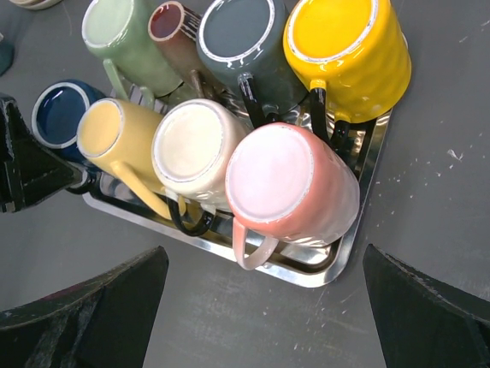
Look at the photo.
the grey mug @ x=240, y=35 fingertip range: 207 millimetres
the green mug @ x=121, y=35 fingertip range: 299 millimetres
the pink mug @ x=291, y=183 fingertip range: 87 millimetres
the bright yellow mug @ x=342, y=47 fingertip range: 166 millimetres
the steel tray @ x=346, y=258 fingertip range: 163 millimetres
